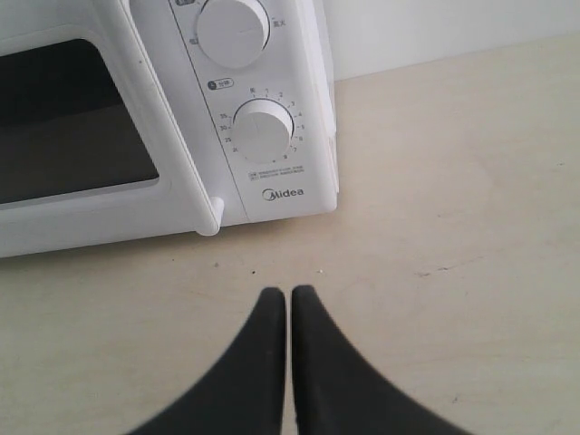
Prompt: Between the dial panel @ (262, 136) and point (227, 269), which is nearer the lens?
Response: the dial panel @ (262, 136)

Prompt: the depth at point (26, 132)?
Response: 37.5 cm

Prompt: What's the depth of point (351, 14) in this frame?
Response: 61.1 cm

